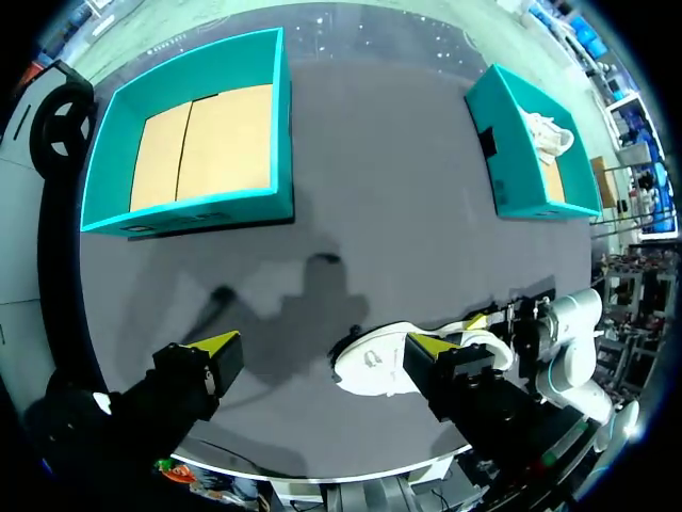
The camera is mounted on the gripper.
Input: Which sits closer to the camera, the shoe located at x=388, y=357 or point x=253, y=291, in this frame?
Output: shoe located at x=388, y=357
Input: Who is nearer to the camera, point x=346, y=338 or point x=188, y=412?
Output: point x=188, y=412
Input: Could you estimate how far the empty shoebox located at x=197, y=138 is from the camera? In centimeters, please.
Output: 34
